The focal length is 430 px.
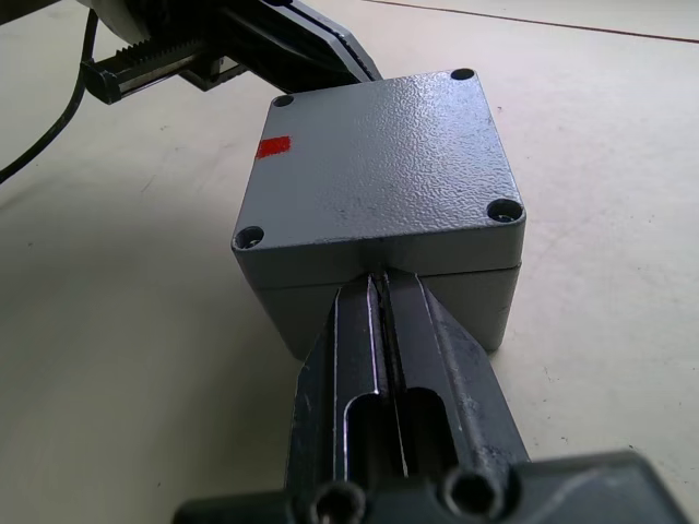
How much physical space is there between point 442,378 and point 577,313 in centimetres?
10.0

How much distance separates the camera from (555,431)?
120 mm

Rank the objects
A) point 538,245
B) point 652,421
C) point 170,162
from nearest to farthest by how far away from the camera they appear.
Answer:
1. point 652,421
2. point 538,245
3. point 170,162

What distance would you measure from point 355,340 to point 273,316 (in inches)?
2.05

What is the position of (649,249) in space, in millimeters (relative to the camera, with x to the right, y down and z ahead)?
(112, -4, 157)

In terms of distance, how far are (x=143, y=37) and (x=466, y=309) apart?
6.06 inches

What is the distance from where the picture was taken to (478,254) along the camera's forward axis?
0.320 feet

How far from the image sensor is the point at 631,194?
0.177 meters

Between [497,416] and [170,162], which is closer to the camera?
[497,416]

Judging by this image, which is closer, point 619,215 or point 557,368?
point 557,368

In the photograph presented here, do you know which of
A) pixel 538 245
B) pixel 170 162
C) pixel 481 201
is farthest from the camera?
pixel 170 162

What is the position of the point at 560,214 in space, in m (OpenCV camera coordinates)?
(0.086, -0.018, 0.173)

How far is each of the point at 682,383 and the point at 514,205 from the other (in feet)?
0.277

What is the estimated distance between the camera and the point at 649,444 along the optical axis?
11.5 centimetres

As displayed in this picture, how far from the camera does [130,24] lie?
6.24 inches

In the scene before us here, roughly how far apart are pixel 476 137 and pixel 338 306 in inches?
2.32

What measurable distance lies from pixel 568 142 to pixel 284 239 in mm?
167

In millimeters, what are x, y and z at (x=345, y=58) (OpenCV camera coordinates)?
(-2, -68, 144)

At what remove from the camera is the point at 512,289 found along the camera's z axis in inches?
4.31

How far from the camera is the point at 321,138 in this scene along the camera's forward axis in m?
0.125

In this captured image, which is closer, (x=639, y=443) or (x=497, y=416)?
(x=497, y=416)

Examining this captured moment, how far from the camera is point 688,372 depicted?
12.6 centimetres

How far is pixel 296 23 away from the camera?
0.140 meters
